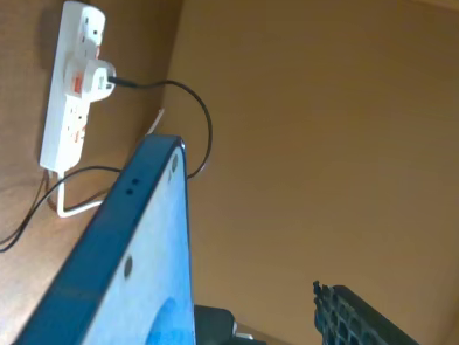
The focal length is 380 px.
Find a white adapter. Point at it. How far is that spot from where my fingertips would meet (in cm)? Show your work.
Where the fingertips would meet: pixel (226, 302), depth: about 9.5 cm
White adapter: pixel (82, 85), depth: about 42.9 cm
Forward = object depth - fingertip depth = 42.9 - 9.5 = 33.4 cm
Right of the fingertips: about -16.6 cm
Down from the fingertips: about -12.7 cm
Distance = sqrt(forward^2 + right^2 + down^2) = sqrt(33.4^2 + (-16.6)^2 + (-12.7)^2) = 39.4 cm
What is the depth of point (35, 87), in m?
0.43
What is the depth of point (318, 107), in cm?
78.9
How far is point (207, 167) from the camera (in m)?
0.86
